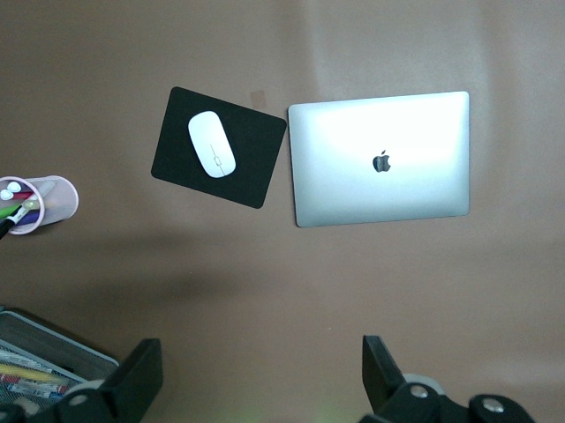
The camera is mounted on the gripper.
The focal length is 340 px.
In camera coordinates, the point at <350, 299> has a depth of 633 millimeters.
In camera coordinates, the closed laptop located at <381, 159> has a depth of 585 millimeters.
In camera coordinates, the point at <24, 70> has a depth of 583 millimeters.
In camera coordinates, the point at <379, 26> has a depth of 557 millimeters.
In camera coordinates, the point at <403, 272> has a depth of 623 millimeters.
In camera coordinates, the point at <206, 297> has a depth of 640 millimeters.
